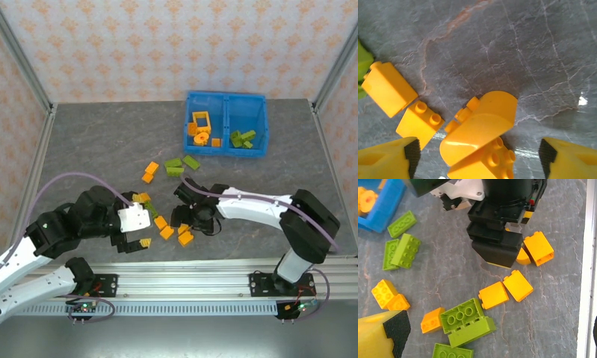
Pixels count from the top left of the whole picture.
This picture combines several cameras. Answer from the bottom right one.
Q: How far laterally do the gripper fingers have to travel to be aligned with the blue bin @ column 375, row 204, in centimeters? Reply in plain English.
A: The TCP must translate sideways to align with the blue bin @ column 375, row 204, by 26.3 centimeters to the left.
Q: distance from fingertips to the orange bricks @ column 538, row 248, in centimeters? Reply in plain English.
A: The separation between the fingertips and the orange bricks @ column 538, row 248 measures 20.7 centimeters.
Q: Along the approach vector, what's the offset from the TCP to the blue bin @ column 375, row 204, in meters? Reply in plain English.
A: The gripper's remaining advance to be level with the blue bin @ column 375, row 204 is 0.321 meters.
